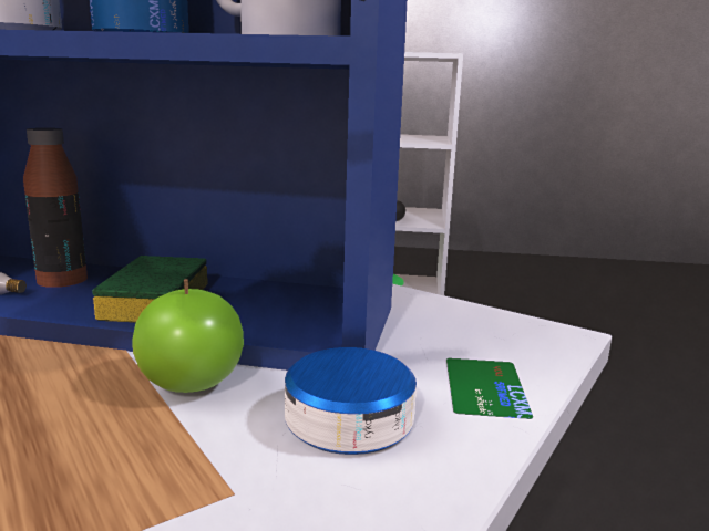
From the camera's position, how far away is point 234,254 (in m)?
0.61

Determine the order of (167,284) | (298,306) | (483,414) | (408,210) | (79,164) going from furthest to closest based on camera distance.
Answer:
(408,210) → (79,164) → (298,306) → (167,284) → (483,414)

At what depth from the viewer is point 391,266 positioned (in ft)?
1.86

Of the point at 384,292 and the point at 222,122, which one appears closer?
the point at 384,292

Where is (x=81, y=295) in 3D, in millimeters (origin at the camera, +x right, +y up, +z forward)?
(-252, -28, 555)

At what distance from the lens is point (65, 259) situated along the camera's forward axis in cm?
57.2

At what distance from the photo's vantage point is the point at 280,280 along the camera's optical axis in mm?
611

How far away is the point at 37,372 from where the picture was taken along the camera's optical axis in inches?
17.58

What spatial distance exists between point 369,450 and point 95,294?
27.2cm

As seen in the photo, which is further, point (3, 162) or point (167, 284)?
point (3, 162)

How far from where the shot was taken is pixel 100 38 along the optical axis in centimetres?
41.7

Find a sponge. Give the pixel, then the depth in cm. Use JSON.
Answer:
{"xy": [145, 285], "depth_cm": 50.4}

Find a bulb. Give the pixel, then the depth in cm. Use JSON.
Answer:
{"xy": [11, 284], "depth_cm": 53.9}

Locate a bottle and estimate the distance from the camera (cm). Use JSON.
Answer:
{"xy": [53, 211], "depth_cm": 55.5}

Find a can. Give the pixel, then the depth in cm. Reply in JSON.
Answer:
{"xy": [349, 401], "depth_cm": 35.3}

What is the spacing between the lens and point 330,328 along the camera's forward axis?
501 millimetres

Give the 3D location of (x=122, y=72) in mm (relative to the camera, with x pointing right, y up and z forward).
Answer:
(-224, 187, 581)

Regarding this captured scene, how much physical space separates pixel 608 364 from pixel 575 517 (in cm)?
94.8

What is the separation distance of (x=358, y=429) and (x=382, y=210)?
0.614 ft

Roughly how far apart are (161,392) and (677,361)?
2359 mm

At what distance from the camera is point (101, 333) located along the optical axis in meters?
0.49
